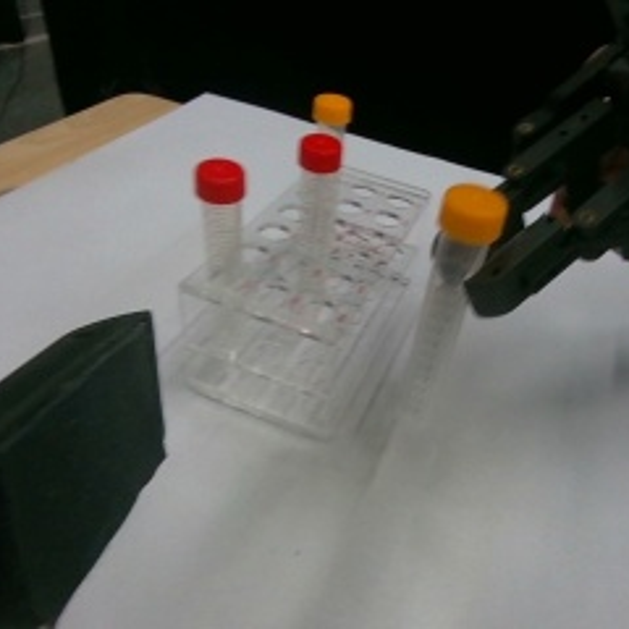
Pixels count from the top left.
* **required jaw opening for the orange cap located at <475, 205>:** 2.0 centimetres
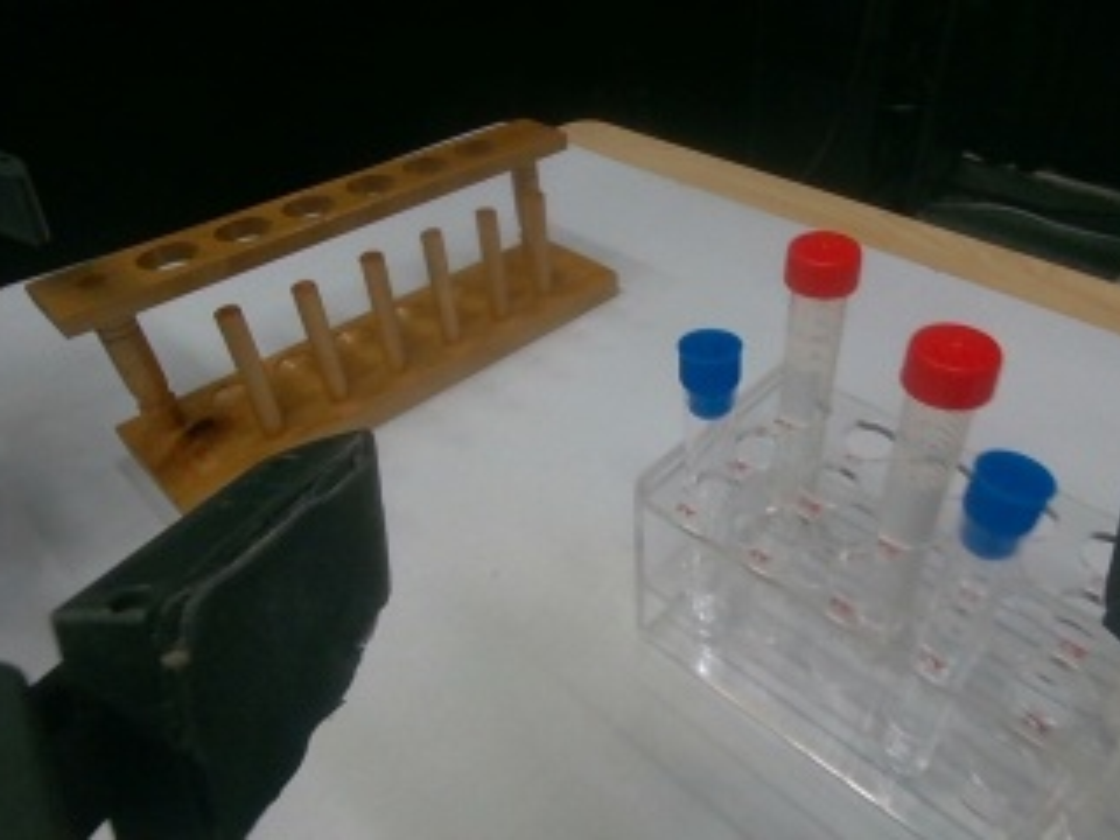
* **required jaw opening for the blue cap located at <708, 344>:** 1.5 centimetres
